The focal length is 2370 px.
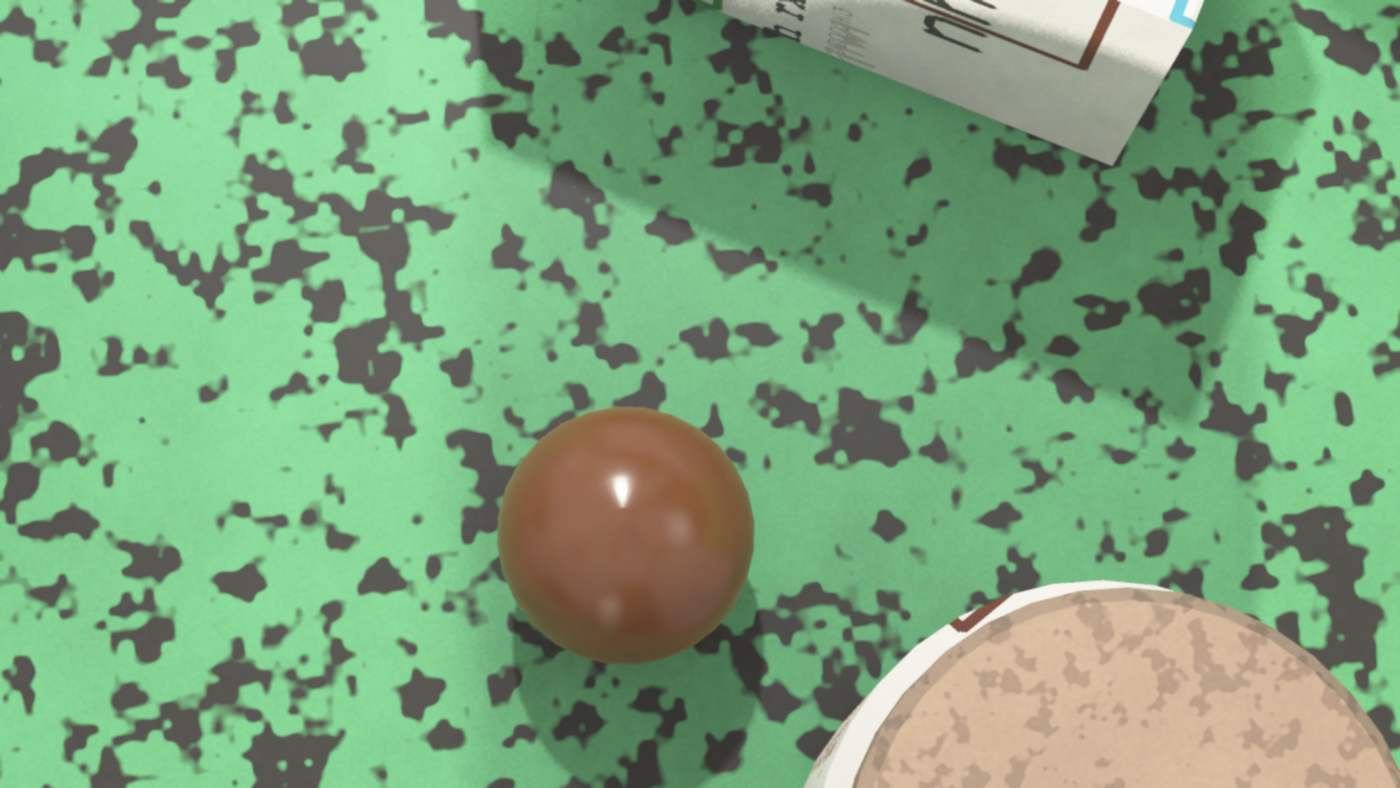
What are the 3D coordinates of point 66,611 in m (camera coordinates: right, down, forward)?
(-0.110, 0.038, 0.412)

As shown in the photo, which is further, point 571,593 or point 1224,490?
point 1224,490

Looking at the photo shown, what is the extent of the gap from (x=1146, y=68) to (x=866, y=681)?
0.12 metres

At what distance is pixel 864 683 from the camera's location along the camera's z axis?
410 mm

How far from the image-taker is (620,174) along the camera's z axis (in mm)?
429

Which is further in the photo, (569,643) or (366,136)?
(366,136)

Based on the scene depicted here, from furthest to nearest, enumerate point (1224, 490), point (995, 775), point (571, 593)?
point (1224, 490) > point (571, 593) > point (995, 775)

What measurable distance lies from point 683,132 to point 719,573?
3.63 inches

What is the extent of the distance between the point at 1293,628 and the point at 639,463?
0.12 m

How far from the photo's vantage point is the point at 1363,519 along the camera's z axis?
417 millimetres

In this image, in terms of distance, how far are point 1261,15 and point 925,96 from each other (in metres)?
0.06

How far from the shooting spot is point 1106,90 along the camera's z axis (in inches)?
15.66

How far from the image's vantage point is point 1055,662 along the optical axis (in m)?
0.30

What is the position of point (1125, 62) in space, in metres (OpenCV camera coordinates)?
(0.069, -0.054, 0.384)

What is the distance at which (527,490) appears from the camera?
0.38 m

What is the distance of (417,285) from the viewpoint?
1.393ft

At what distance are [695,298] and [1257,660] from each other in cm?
14.9

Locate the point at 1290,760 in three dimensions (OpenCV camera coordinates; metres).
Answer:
(0.075, 0.047, 0.302)

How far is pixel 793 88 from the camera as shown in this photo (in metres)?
0.43

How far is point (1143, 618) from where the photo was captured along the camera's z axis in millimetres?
305

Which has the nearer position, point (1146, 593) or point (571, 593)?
point (1146, 593)

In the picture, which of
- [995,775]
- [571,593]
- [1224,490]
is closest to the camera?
[995,775]

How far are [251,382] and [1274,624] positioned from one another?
0.18m
